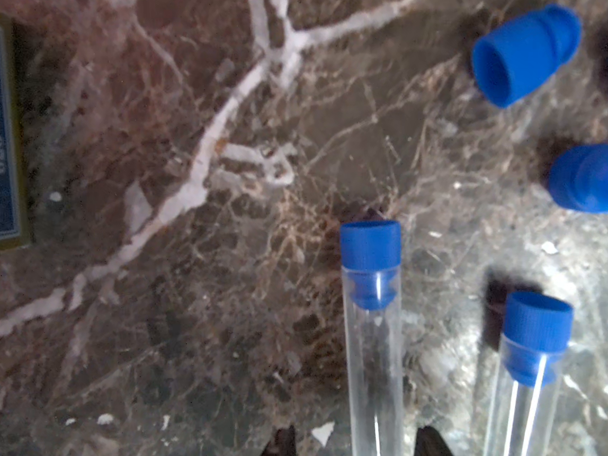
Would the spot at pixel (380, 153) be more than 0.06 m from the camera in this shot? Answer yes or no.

yes

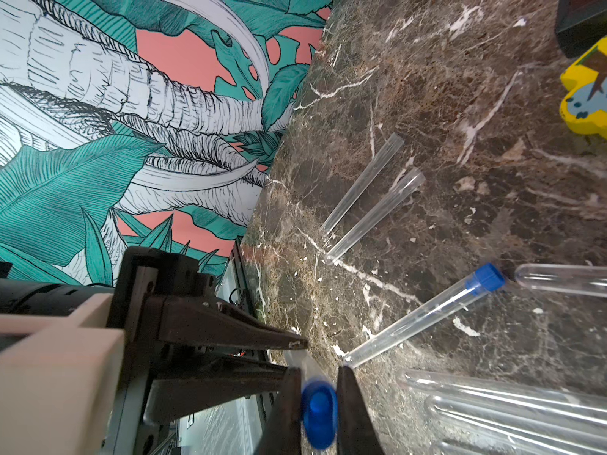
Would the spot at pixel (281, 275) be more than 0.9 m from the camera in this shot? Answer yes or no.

no

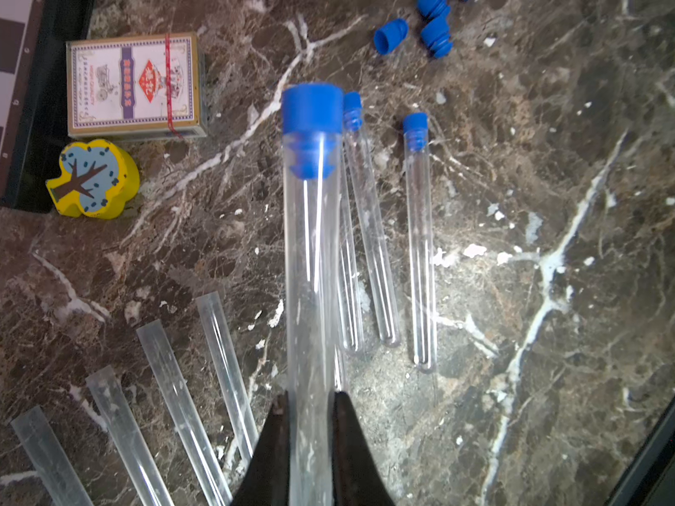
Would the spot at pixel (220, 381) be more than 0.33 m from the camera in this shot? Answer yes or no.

no

